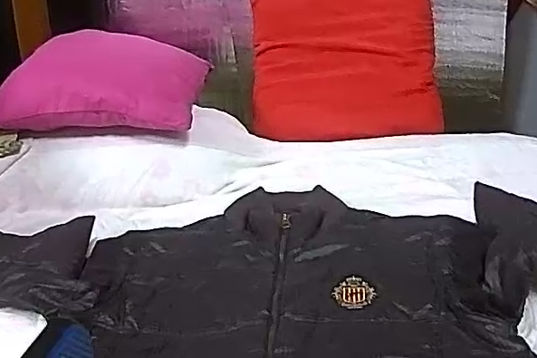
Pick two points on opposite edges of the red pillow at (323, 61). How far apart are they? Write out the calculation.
True span ≈ 39.0 cm
Opposite edges: (252, 67), (435, 54)
Span in pixels = √((435 − 252)² + (67 − 54)²) = 183 px
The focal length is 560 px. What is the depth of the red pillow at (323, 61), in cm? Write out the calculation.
Distance = focal length × true span ÷ span in pixels = 560 × 39.0 ÷ 183 = 119.3 cm
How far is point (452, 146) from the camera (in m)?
1.017
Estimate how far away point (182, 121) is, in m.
0.870
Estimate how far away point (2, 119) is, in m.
0.853
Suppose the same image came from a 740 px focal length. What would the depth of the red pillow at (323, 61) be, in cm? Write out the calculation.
Distance = focal length × true span ÷ span in pixels = 740 × 39.0 ÷ 183 = 157.7 cm
